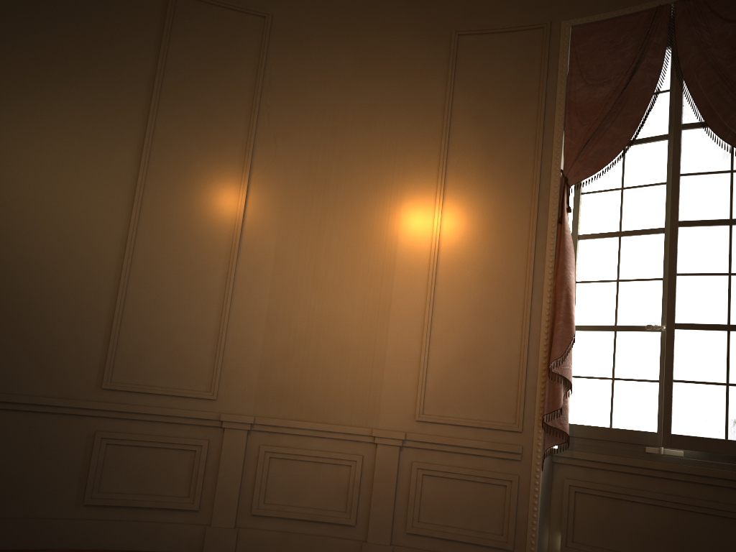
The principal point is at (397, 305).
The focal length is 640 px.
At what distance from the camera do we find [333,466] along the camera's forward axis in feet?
13.8

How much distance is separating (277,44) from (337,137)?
0.82m

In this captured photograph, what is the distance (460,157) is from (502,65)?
2.36ft

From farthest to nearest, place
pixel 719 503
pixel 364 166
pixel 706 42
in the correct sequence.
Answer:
1. pixel 364 166
2. pixel 706 42
3. pixel 719 503

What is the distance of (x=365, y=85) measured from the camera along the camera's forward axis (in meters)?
4.65

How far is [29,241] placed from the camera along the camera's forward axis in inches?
154

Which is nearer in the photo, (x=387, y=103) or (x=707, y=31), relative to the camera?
(x=707, y=31)

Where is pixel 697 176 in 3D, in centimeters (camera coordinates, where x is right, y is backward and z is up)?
(181, -383, 78)

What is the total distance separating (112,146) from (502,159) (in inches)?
102

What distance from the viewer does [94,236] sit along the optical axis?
410cm

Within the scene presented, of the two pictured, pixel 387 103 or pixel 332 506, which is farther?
pixel 387 103

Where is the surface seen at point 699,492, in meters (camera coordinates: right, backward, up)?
(1.70, -3.59, -1.06)

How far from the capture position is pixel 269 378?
4296 mm

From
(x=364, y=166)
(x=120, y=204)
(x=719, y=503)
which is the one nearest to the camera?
(x=719, y=503)

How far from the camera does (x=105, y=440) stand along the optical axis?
3997 millimetres

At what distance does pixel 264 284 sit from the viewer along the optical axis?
14.4 ft

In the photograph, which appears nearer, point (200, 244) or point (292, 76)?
point (200, 244)

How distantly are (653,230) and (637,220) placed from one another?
13cm

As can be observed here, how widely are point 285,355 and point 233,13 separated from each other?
8.20ft

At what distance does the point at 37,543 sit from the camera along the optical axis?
3775mm

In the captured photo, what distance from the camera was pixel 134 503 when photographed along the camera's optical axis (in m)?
4.00

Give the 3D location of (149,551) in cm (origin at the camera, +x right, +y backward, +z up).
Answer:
(-155, -398, -154)

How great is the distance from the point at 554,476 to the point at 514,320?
104cm
